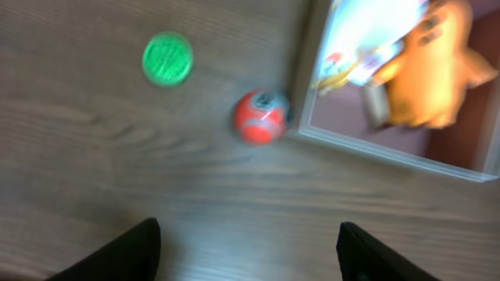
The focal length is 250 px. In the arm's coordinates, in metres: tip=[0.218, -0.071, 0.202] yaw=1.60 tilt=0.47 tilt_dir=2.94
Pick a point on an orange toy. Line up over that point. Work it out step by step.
Orange toy: at (438, 66)
Going straight down, the gripper lands at: (229, 169)
Gap right in the picture: about 0.215 m
Gap up in the picture: about 0.115 m
Picture right, in the arm's axes = (cos(yaw), sin(yaw)) = (cos(1.60), sin(1.60)) = (-0.029, 1.000)
Picture up, in the arm's axes = (-sin(yaw), cos(yaw)) = (-1.000, -0.029)
Move = gap right * picture right + gap up * picture up = 0.215 * (-0.029, 1.000) + 0.115 * (-1.000, -0.029) = (-0.121, 0.212) m
Goal = tip + move = (0.218, -0.071) + (-0.121, 0.212) = (0.097, 0.141) m
Length of the move = sqrt((-0.121)^2 + 0.212^2) = 0.244 m
Lined up to begin with (within 0.02 m)? 0.244 >= 0.02, so no
